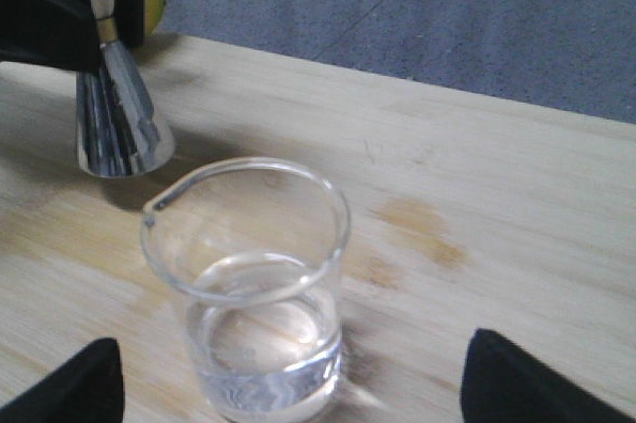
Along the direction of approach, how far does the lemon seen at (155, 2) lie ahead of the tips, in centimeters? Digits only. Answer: 25.6
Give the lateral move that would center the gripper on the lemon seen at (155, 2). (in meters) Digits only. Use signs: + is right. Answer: -0.085
